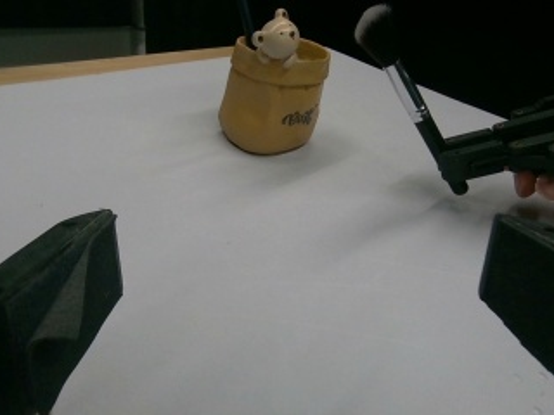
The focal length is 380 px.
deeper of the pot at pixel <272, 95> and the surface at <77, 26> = surface at <77, 26>
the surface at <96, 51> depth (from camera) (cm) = 155.4
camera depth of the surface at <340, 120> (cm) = 39.9
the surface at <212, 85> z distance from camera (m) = 0.418
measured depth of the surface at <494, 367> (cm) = 18.8
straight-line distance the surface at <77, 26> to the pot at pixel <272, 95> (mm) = 1572
